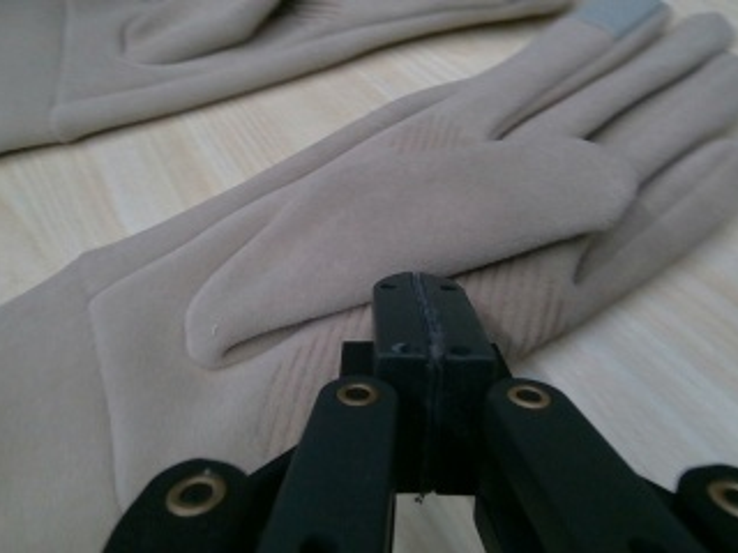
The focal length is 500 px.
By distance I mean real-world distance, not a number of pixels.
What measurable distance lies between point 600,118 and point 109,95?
6.45 inches

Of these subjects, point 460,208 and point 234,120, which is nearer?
point 460,208

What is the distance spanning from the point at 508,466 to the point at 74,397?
0.091 meters

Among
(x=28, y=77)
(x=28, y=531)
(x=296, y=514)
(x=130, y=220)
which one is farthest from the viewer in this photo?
(x=28, y=77)

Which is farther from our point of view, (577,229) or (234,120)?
(234,120)

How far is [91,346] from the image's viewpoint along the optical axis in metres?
0.112

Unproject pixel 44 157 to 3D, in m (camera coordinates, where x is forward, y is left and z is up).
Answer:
(0.176, 0.115, 0.042)

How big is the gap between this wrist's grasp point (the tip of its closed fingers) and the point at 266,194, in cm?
5.0

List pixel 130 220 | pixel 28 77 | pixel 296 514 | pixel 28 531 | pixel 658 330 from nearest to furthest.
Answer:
pixel 296 514, pixel 28 531, pixel 658 330, pixel 130 220, pixel 28 77

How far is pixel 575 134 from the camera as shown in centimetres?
12.4

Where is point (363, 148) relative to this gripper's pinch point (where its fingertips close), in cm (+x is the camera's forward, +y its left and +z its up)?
(2.5, 0.9, 4.1)

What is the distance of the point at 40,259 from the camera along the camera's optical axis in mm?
154

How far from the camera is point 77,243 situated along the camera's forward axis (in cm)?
15.5

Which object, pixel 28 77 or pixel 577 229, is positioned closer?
pixel 577 229

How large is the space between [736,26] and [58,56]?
0.247 meters

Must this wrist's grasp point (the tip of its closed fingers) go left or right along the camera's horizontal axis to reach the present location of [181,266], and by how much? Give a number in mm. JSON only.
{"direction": "left", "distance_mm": 53}

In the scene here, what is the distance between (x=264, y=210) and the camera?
0.128 meters

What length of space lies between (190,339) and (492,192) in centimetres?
7.0

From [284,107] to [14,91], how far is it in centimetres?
11.6

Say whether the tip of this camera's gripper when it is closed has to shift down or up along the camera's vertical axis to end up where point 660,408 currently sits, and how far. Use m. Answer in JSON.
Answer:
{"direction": "down", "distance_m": 0.022}

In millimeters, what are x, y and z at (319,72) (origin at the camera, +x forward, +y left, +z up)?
(174, 17, 71)

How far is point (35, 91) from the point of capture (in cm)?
19.3

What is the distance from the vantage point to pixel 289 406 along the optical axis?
95mm

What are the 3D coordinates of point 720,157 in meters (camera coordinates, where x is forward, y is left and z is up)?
(0.113, -0.079, 0.027)

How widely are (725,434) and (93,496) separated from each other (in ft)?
0.418

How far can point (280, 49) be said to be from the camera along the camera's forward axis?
176mm

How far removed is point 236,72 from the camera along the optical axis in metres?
0.173
